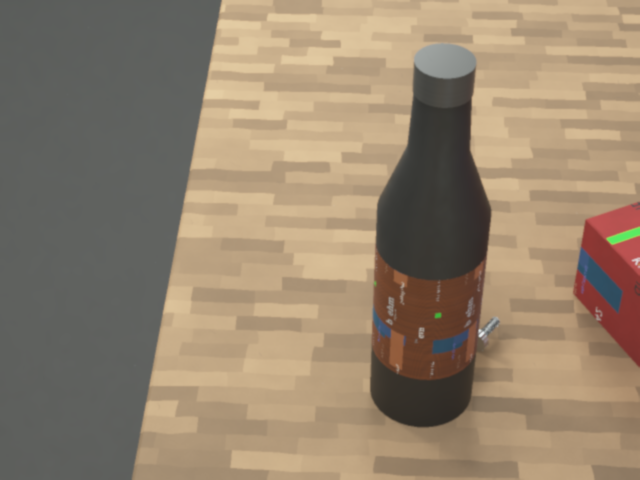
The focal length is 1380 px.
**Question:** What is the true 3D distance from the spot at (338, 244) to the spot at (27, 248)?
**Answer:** The real-world distance between the spot at (338, 244) and the spot at (27, 248) is approximately 135.5 cm.

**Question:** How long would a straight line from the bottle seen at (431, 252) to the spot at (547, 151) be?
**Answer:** Going straight from the bottle seen at (431, 252) to the spot at (547, 151) covers 31.0 cm.

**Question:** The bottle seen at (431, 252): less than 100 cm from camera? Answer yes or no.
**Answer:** yes

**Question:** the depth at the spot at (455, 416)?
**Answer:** The spot at (455, 416) has a depth from the camera of 79.6 cm.

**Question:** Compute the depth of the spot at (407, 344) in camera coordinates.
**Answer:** The camera sees the spot at (407, 344) at a depth of 75.1 cm.

